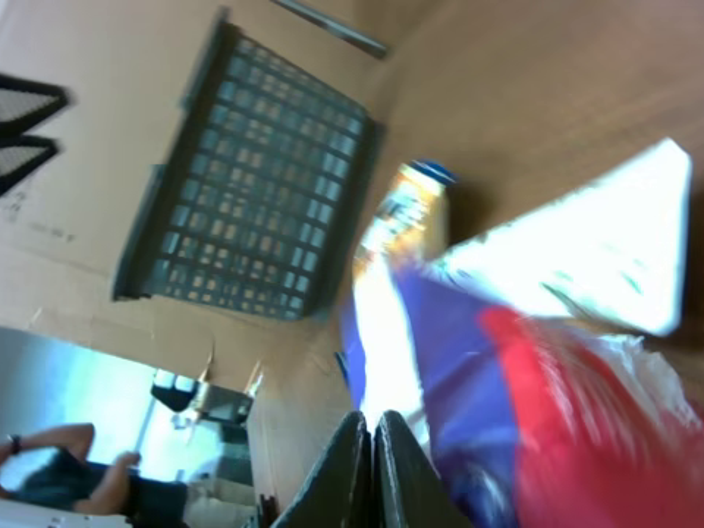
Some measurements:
Query: Work out which of the point at (495, 250) and the point at (376, 151) is closer to the camera.
Result: the point at (495, 250)
Query: depth from camera for the point at (264, 254)
Result: 65.1 cm
Query: please estimate depth for the point at (223, 96)
Result: 63.4 cm
Query: What distance is the point at (141, 228) from the camera at?
Result: 59.6 cm
Query: Which of the point at (563, 219) or the point at (197, 71) is the shorter distance from the camera?
Result: the point at (563, 219)
Query: What distance is there between the point at (495, 250) and the point at (197, 71)?
Result: 52.2 cm
